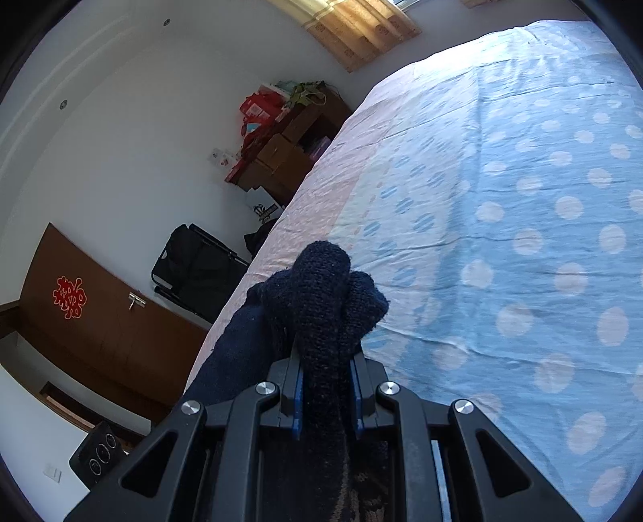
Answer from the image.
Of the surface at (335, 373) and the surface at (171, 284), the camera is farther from the surface at (171, 284).
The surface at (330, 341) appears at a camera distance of ten centimetres.
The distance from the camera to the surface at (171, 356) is one hundred fifty-eight centimetres.
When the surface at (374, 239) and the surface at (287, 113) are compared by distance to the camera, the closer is the surface at (374, 239).
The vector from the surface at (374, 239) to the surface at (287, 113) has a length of one hundred eighty centimetres.
